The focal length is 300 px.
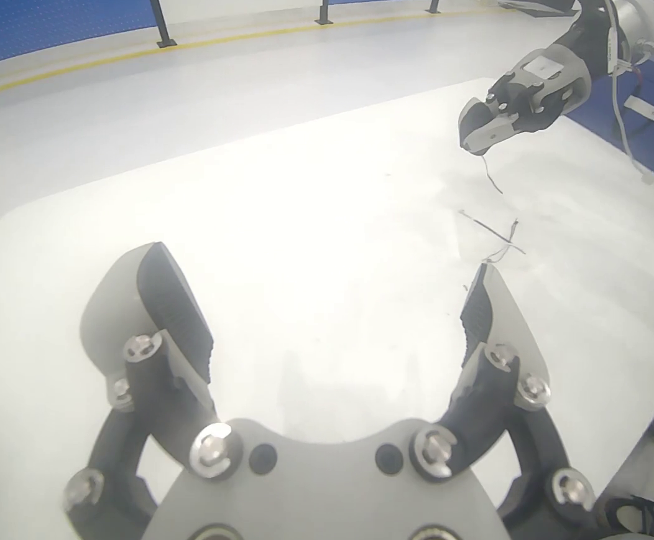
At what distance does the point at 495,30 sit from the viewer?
2.861 meters

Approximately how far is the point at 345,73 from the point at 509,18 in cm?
279.1

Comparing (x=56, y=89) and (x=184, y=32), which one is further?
(x=184, y=32)

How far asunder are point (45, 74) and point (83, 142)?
3.488ft

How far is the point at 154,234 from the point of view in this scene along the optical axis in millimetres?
362

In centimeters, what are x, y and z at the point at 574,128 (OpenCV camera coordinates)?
(51.0, -29.0, 56.4)

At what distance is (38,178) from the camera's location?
54.70 inches

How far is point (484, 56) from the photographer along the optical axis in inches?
95.62

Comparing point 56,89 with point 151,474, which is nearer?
point 151,474

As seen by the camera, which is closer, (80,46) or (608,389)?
(608,389)

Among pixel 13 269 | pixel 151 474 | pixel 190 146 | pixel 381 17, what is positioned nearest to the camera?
pixel 151 474

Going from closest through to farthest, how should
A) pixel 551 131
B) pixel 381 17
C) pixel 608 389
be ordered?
pixel 608 389 → pixel 551 131 → pixel 381 17

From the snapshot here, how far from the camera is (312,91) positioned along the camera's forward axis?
1.924 metres

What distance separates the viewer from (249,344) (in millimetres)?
294

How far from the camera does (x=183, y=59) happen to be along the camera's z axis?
6.898ft

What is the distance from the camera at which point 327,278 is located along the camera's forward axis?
1.118 ft

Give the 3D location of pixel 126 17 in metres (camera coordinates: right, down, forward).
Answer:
(-1.483, -1.851, 1.974)

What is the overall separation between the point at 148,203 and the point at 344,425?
1.181ft

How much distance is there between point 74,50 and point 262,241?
2882 millimetres

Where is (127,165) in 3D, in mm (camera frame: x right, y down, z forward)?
(-1014, -527, 1466)

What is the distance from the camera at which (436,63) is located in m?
2.281

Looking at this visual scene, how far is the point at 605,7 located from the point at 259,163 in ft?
1.377

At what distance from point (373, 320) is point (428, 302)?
68mm
